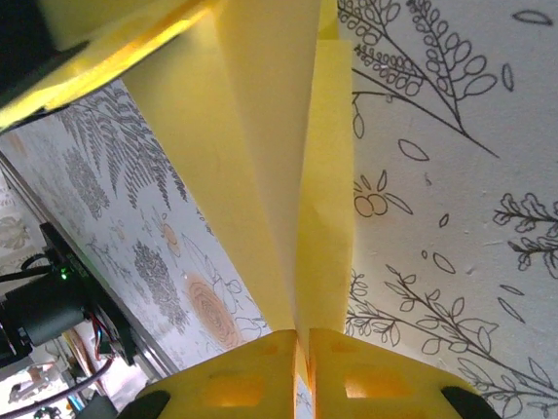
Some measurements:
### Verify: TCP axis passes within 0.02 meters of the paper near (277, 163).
Nope

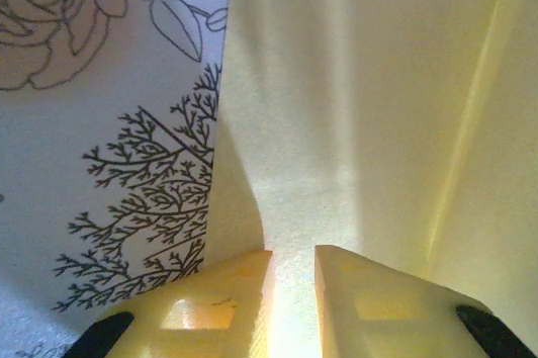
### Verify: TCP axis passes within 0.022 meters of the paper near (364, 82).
Nope

